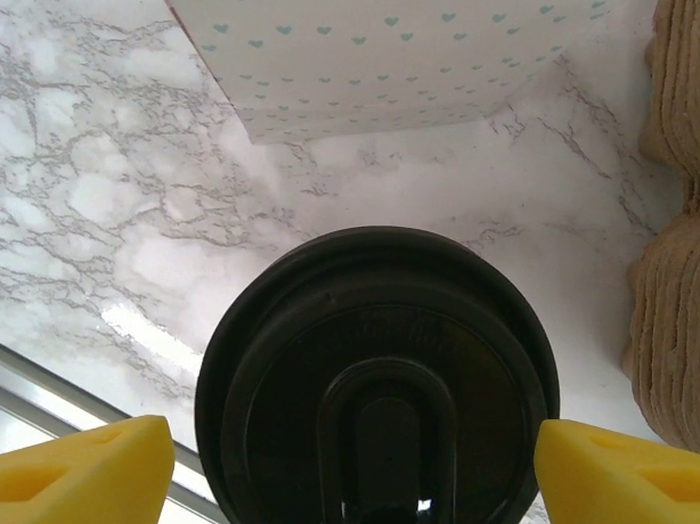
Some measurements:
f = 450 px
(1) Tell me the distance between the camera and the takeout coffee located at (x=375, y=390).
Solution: 3.6 inches
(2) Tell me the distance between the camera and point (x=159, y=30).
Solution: 8.3 inches
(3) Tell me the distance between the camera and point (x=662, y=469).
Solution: 2.7 inches
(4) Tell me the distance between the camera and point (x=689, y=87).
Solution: 6.1 inches
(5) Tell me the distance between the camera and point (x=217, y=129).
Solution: 8.4 inches
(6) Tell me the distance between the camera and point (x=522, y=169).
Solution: 8.7 inches
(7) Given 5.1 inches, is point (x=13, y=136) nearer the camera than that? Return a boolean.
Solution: False
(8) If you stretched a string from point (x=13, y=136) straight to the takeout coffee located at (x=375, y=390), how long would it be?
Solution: 8.5 inches
